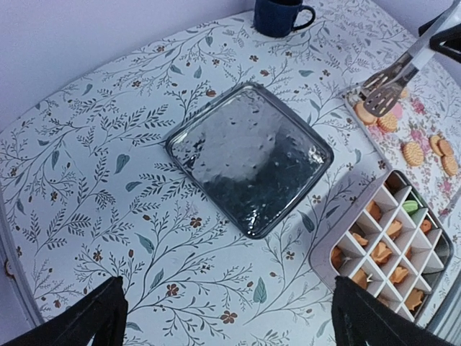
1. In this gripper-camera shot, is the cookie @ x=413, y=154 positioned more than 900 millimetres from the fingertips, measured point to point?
no
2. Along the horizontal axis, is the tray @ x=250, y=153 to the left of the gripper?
no
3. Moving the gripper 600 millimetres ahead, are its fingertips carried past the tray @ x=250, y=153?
yes
